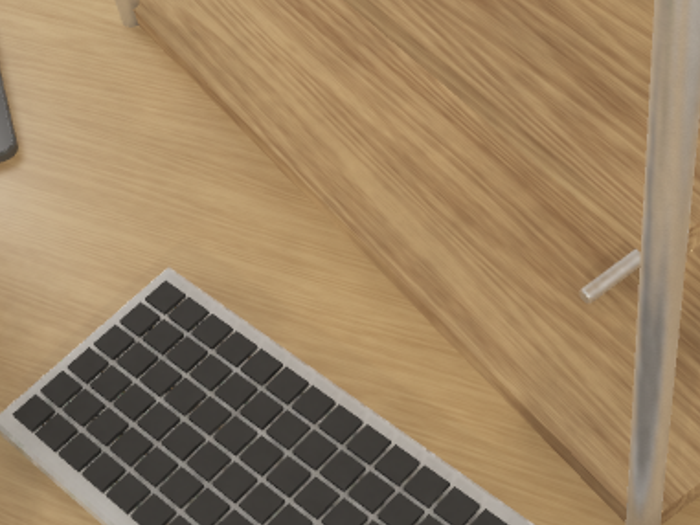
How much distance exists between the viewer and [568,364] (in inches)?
27.39

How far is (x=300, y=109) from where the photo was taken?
836 millimetres

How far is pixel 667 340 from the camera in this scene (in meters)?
0.507

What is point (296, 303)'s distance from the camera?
0.761 meters

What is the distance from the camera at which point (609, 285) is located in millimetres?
715

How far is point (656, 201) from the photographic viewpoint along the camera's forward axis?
448 millimetres

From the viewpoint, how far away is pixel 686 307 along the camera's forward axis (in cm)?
70.8

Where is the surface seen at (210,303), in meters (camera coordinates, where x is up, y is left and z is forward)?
(-0.023, 0.076, 0.751)

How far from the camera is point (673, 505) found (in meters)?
0.642

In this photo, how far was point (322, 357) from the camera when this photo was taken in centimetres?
73.6
